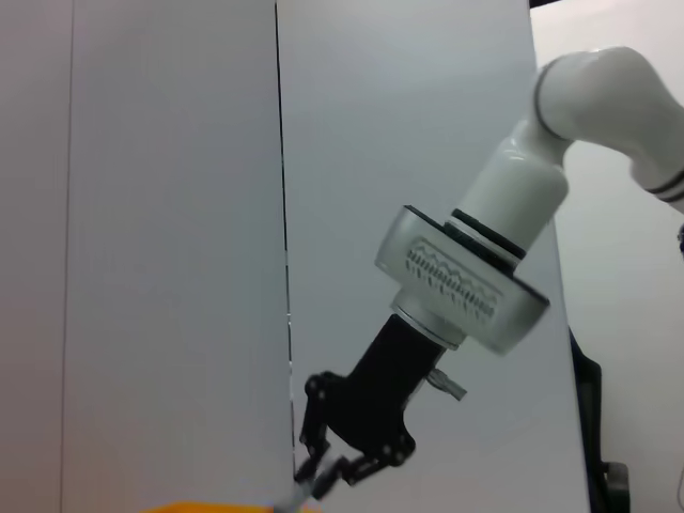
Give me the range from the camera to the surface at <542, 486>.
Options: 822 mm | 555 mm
822 mm
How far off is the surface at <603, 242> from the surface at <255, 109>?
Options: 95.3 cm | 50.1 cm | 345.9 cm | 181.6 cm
181.6 cm
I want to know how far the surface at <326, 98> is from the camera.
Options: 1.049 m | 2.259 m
1.049 m
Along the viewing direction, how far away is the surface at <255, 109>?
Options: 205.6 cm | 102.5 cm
102.5 cm
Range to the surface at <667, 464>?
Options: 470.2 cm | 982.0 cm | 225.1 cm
225.1 cm
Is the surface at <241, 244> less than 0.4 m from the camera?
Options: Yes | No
No
